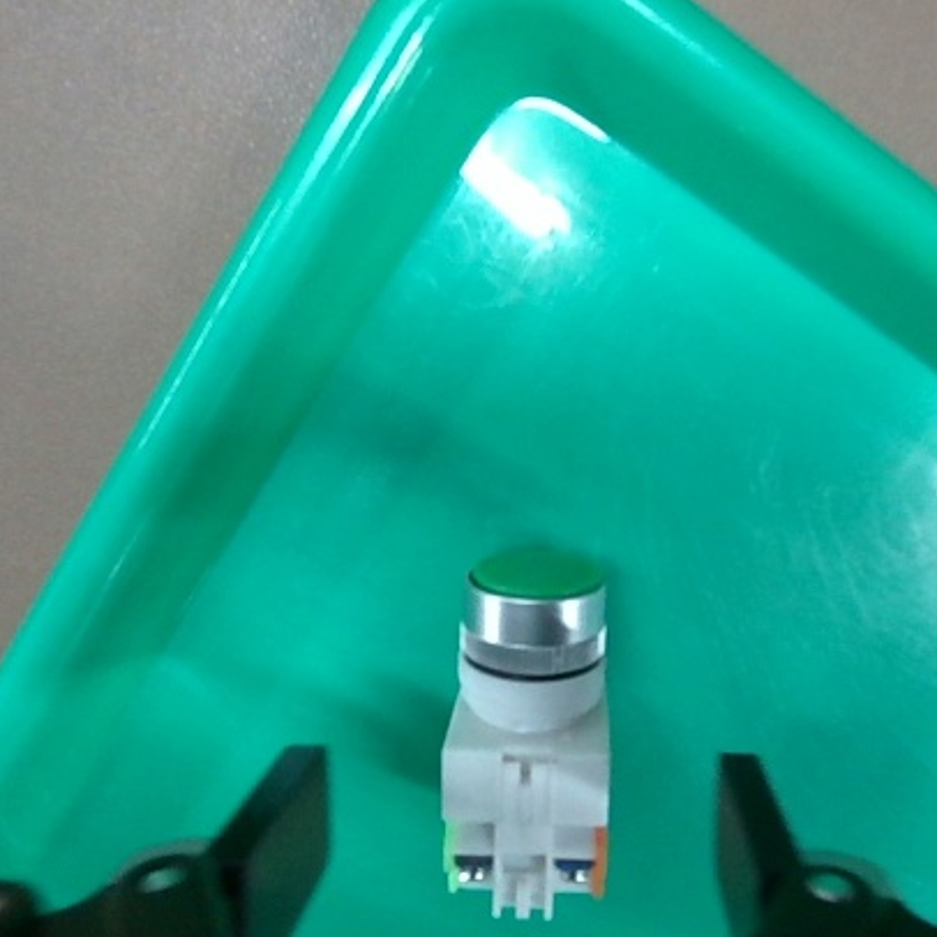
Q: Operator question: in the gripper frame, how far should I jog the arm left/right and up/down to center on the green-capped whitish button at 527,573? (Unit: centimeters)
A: To line the gripper up with the green-capped whitish button at 527,573 in its own frame, it should move 0.1 cm to the right and 4.4 cm up.
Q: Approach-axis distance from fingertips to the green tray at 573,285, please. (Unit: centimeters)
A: 1.8 cm in the pointing direction.
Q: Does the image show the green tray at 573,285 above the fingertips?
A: Yes.
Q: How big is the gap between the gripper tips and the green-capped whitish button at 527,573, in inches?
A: About 1.8 in from the green-capped whitish button at 527,573.
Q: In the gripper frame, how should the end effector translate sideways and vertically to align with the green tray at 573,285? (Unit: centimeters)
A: The alignment correction needed for the green tray at 573,285 in the end effector's frame is 1.0 cm to the right and 10.0 cm up.
